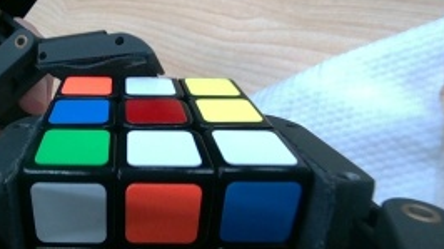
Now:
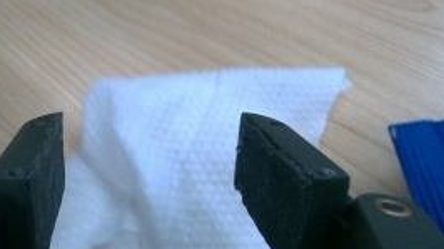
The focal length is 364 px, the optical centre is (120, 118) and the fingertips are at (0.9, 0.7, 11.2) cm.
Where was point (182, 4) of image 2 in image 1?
[275, 7]
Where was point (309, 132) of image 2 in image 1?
[428, 89]
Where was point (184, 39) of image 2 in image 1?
[285, 40]
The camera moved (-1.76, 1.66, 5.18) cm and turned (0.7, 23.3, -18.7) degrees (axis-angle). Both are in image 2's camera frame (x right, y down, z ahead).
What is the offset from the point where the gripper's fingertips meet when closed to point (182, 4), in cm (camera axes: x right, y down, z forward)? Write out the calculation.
In image 1: (275, 7)
Lens distortion: small
Corrected for the turn = (275, 7) rotated by (-0.7, -23.3, 18.7) degrees = (144, 49)
Disparity in y = 49 − 4 = 45 px
Pixels from centre = 49 − 118 = -69 px
Depth = (focal length × move down − pixels from centre × move ahead) / disparity = (364 × 1.66 − (-69) × 5.18) / 45 = (604.24 − (-357.42)) / 45 = 961.66 / 45 = 21.4 cm
Right of the camera = (x − centre x) × depth / focal length = (182 − 120) × 21.4 / 364 = 3.6 cm
Down from the camera = (y − centre y) × depth / focal length = (4 − 118) × 21.4 / 364 = -6.7 cm
From the fingertips = (right, down, depth) − fingertips = (3.6, -6.7, 21.4) − (0.9, 0.7, 11.2) = (2.7, -7.4, 10.2) cm
Between the fingers? no
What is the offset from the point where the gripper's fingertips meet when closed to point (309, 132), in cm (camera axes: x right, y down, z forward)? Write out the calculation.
In image 1: (428, 89)
Lens distortion: small
Corrected for the turn = (428, 89) rotated by (-0.7, -23.3, 18.7) degrees = (227, 158)
Disparity in x = 227 − 309 = -82 px
Pixels from centre = 227 − 120 = 107 px
Depth = (focal length × move right − pixels from centre × move ahead) / disparity = (364 × (-1.76) − 107 × 5.18) / (-82) = (-640.64 − 554.26) / (-82) = -1194.9 / (-82) = 14.6 cm
Right of the camera = (x − centre x) × depth / focal length = (309 − 120) × 14.6 / 364 = 7.6 cm
Down from the camera = (y − centre y) × depth / focal length = (132 − 118) × 14.6 / 364 = 0.6 cm
From the fingertips = (right, down, depth) − fingertips = (7.6, 0.6, 14.6) − (0.9, 0.7, 11.2) = (6.7, -0.1, 3.4) cm
Between the fingers? no
